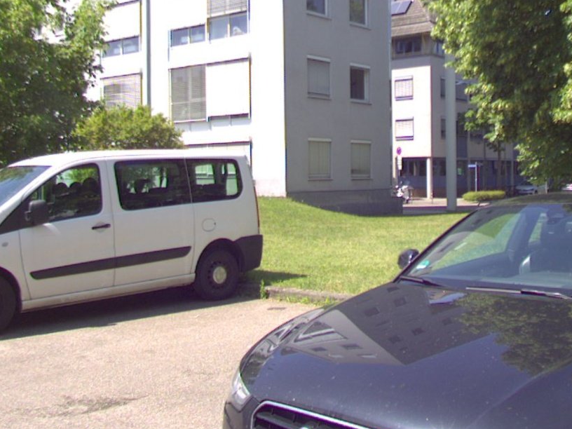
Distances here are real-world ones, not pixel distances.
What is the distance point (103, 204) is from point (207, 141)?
19.6 metres

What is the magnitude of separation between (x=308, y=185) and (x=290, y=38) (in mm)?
5319

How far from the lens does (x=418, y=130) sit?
171 ft

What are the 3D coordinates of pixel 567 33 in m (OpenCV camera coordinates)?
(4.73, -2.96, 11.48)

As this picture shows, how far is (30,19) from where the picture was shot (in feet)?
45.2

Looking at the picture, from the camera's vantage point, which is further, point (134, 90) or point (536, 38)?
point (134, 90)

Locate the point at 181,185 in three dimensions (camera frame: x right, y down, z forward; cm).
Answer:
(-156, -44, 1058)

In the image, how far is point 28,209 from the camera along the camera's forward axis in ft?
24.0

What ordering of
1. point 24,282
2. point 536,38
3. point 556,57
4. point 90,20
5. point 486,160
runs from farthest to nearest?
point 486,160 > point 90,20 > point 536,38 > point 556,57 > point 24,282

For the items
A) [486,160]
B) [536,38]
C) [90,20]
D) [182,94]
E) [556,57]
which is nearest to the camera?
[556,57]

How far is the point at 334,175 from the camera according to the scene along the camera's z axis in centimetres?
2740

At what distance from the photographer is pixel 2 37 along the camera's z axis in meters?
13.7

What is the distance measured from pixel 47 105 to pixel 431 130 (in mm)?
40150

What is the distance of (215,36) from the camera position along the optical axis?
27.6m

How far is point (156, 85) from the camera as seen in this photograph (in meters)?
29.0

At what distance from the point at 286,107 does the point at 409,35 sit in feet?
94.8

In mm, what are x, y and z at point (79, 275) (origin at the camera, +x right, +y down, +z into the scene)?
(-2248, 641, 7754)

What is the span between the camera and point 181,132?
28376 millimetres

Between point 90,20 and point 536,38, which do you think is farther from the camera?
point 90,20

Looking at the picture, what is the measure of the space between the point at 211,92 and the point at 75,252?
792 inches

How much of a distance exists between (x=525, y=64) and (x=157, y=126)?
14681 mm

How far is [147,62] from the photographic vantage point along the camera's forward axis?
2928 centimetres
